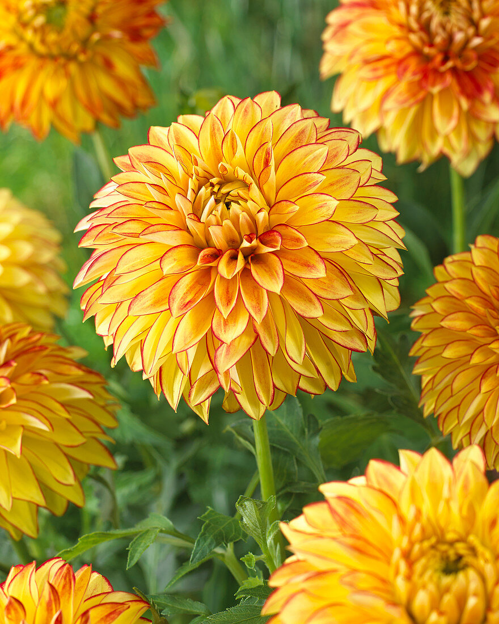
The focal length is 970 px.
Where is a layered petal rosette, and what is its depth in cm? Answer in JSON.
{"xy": [242, 254], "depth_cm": 35.5}
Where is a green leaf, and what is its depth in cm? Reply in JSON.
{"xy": [117, 535], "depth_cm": 38.4}
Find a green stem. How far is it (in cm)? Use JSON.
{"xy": [267, 476], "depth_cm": 38.5}
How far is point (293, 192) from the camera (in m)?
0.359
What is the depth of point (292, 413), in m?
0.420
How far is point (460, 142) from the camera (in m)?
0.507
